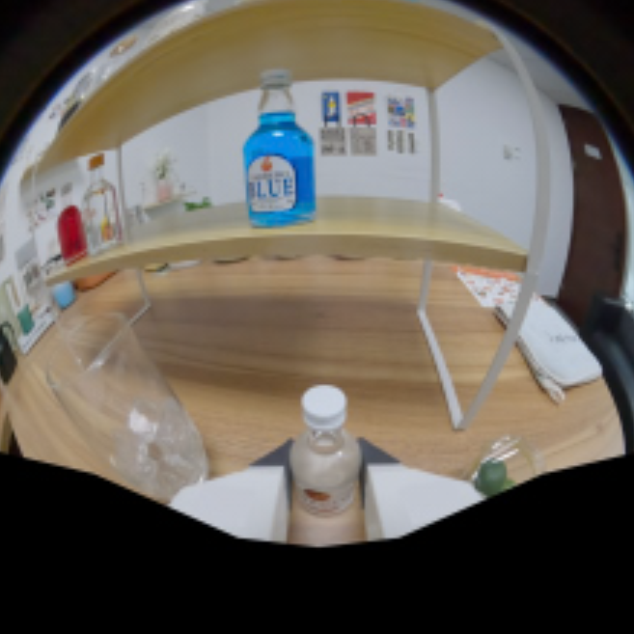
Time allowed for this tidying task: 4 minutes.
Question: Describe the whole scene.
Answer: A gripper is at a wooden table with a small white-capped bottle between its jaws. A pale wooden shelf with white legs stands on the table, holding a bottle of bright blue liquid and some other items at the left. A clear glass or plastic vessel lies on the table to the left, and a pale fabric pouch is on the right.

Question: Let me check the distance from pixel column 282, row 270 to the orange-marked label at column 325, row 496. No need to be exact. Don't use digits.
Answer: forty-four centimetres

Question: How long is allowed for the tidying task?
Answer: 4 minutes

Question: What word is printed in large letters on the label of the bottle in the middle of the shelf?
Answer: BLUE

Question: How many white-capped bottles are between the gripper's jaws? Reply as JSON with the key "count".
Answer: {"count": 1}

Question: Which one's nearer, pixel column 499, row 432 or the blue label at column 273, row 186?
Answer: the blue label at column 273, row 186

